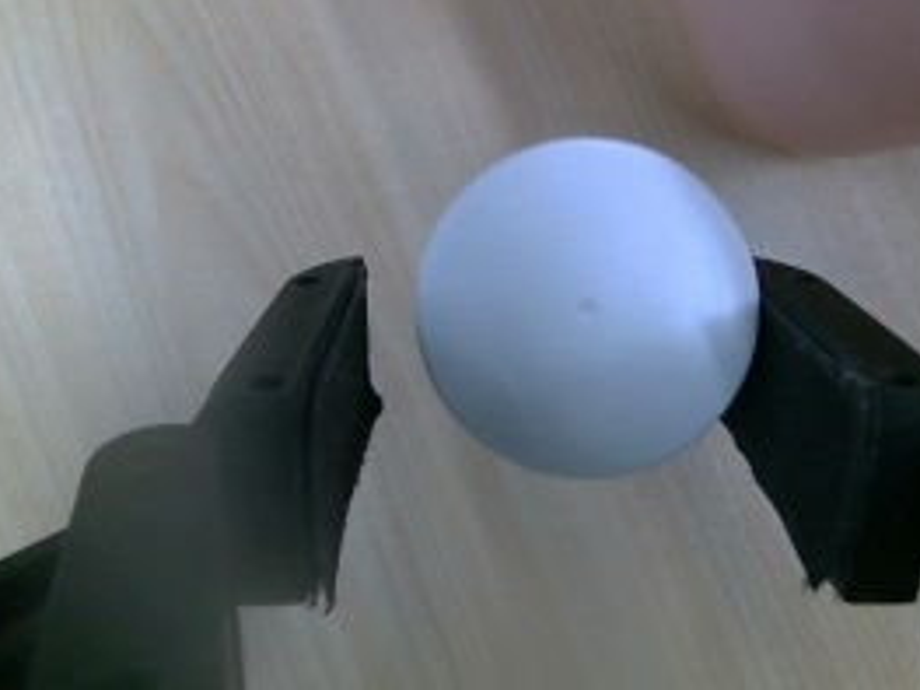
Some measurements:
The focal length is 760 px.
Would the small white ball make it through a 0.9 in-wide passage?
No

